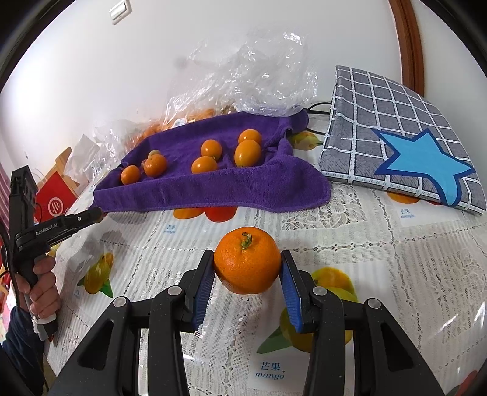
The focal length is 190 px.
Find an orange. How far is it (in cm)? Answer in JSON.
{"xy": [247, 263], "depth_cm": 9.9}
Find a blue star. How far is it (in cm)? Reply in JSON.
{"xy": [396, 140], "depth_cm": 18.1}
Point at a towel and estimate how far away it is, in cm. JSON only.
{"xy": [213, 189], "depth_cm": 19.4}
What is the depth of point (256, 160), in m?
0.23
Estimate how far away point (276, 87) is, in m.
0.30
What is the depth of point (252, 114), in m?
0.31
